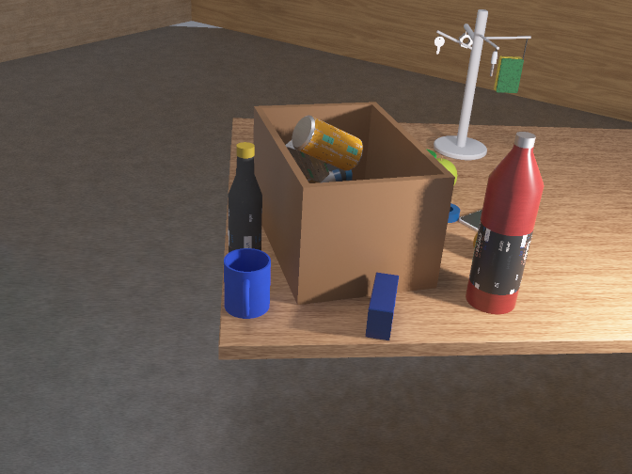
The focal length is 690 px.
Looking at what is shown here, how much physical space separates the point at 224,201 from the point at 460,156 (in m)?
1.345

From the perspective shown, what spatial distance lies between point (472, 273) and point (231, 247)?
0.428 meters

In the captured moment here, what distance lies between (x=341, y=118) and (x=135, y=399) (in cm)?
95.7

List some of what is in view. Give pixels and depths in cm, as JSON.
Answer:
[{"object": "mug", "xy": [246, 286], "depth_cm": 107.4}, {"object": "bottle", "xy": [505, 229], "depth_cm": 109.6}, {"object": "can", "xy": [327, 143], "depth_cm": 122.9}, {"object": "sponge", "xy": [508, 74], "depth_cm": 173.5}]

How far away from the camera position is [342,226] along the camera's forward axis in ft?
3.662

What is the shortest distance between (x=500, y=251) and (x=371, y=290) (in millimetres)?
232

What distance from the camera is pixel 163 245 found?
254.1 centimetres

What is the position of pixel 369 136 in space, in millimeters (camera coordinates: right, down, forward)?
(113, -214, 1464)

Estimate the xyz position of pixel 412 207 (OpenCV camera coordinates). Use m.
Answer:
(0.160, -0.049, 1.136)

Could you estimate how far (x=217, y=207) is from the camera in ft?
9.283

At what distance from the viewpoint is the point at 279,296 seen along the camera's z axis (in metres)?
1.189

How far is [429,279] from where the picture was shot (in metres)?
1.224

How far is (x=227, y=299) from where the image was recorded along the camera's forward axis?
3.704 feet

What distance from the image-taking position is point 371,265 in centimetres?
117.2

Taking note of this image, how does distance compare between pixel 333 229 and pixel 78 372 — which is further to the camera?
pixel 78 372

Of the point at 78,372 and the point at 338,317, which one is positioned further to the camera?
the point at 78,372

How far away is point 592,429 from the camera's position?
1.828 metres

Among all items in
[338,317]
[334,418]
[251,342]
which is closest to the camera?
[251,342]
